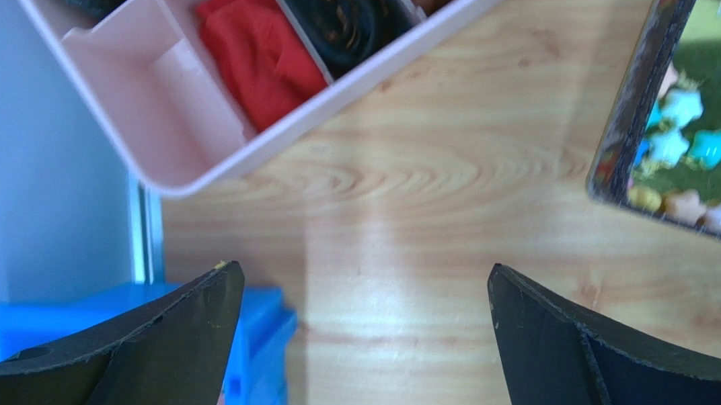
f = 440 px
The distance from the camera to point (138, 344) is 8.1cm.
The z-distance from the camera to point (319, 218) is 32.8cm.
Point (677, 66) lies at roughly 28.4cm from the camera.
Comparing point (152, 237) with point (664, 169), the object at greater depth is point (152, 237).
In this image, the depth of point (566, 262) is roughly 30.7cm.
Seen from the camera, point (521, 402) lies at a depth of 11.3cm.
